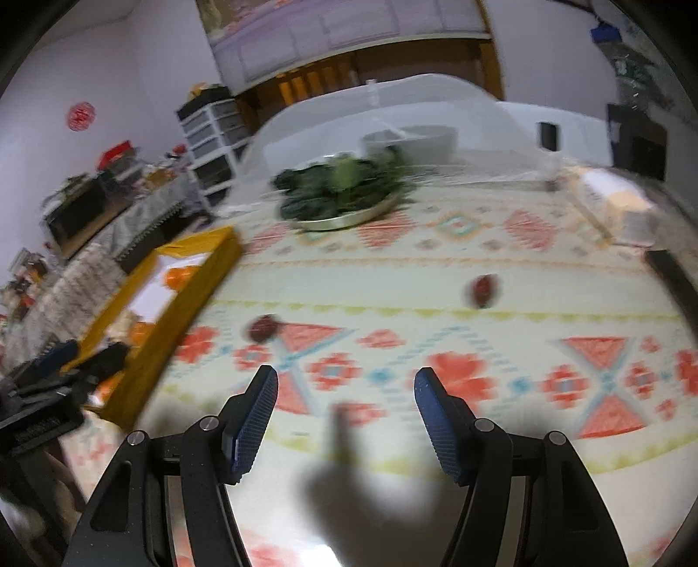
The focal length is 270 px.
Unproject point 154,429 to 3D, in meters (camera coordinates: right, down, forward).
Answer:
(-0.178, 0.120, 0.181)

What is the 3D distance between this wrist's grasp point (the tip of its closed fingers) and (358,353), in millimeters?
70

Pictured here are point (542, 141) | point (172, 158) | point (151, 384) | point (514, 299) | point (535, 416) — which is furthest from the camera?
point (172, 158)

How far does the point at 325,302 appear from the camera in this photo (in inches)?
9.89

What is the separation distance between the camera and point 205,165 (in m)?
1.350

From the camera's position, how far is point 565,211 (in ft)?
0.871

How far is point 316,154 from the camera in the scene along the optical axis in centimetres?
54.7

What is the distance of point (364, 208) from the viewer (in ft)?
1.100

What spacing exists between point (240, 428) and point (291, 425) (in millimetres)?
102

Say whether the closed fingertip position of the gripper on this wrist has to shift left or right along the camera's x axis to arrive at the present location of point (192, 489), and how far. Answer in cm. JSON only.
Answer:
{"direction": "left", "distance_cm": 3.9}

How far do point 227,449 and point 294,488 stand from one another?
9.4 centimetres

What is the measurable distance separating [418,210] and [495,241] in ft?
0.412

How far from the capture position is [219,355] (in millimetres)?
234

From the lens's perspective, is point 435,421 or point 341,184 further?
point 341,184

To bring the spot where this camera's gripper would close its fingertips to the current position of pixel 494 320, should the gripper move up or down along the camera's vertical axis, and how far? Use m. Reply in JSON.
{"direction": "up", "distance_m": 0.022}

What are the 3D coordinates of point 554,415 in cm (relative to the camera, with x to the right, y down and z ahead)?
(13.1, 7.1, 11.7)

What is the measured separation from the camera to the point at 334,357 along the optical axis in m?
0.201

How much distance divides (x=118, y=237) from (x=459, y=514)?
1.610 metres

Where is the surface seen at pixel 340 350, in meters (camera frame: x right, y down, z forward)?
(-0.003, 0.038, 0.204)

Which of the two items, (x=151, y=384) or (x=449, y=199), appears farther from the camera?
(x=449, y=199)

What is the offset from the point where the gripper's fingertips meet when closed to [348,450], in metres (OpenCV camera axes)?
(0.001, 0.054, 0.016)

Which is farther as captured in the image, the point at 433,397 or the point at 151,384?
the point at 151,384

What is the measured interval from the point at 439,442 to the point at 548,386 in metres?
0.113

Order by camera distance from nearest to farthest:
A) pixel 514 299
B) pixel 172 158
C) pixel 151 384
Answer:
pixel 514 299 → pixel 151 384 → pixel 172 158

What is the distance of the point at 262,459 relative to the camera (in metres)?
0.151

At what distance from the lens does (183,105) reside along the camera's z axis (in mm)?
1088

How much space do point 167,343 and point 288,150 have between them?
1.596ft
